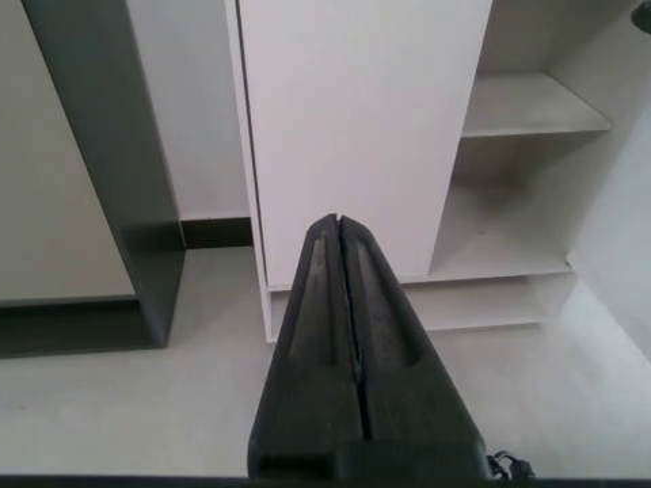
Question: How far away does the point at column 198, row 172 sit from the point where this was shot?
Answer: 60.1 cm

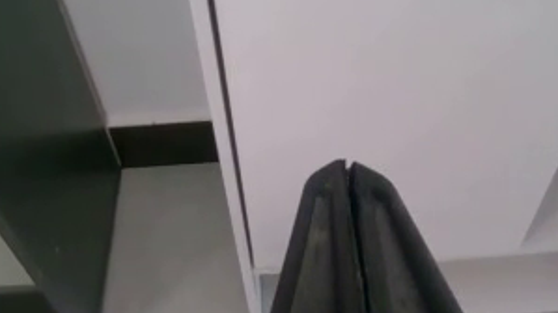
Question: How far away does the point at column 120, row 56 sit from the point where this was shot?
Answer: 51.1 cm

